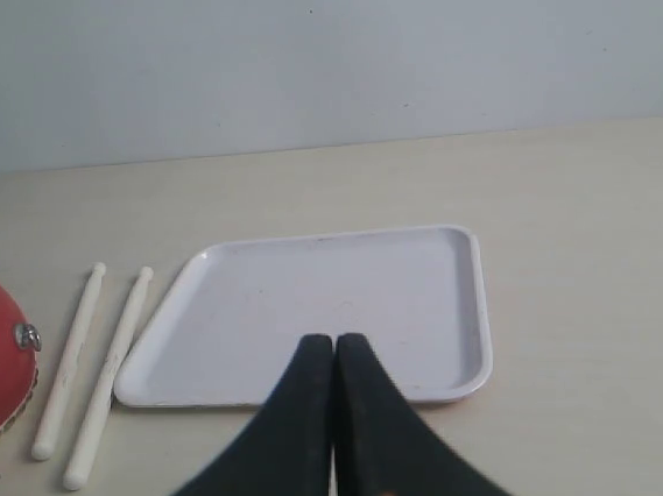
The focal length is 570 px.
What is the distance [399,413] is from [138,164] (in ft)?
2.59

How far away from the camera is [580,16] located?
0.58 m

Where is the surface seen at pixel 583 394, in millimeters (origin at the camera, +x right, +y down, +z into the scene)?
(146, 85, 343)

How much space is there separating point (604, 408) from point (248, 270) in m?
0.30

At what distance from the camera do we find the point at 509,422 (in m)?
0.34

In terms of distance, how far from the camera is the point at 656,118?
2.072 ft

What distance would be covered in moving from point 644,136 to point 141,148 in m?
0.63

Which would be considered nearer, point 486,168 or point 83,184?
point 486,168

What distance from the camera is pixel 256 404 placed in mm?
375

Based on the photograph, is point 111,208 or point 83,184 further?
point 83,184

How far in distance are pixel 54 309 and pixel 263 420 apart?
0.51m

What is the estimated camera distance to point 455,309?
0.42 metres

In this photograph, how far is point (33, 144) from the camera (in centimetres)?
85.4

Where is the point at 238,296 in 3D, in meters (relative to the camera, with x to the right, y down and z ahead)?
(-0.079, 0.041, 0.487)

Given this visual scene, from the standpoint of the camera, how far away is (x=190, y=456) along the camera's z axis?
14.07 inches

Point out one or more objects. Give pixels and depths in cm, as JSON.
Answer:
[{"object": "drumsticks", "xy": [108, 373], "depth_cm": 43.5}]

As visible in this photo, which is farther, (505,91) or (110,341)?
(505,91)

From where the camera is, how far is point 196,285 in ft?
1.68
